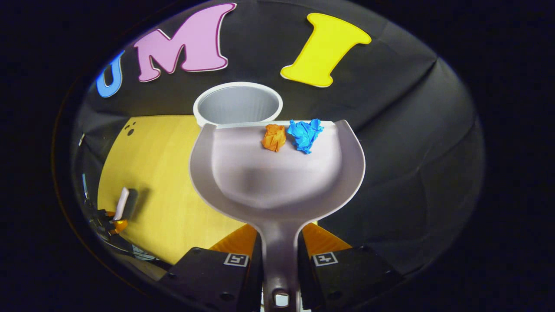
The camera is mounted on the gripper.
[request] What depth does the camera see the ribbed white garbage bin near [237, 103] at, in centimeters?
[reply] Maybe 39 cm.
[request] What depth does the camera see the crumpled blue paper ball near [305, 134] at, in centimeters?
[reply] Maybe 18 cm.
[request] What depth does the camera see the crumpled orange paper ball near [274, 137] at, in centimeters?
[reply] Maybe 18 cm.
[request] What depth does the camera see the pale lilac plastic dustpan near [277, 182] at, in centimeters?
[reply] Maybe 17 cm.
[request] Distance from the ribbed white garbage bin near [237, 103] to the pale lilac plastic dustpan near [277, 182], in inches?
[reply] ~14 in
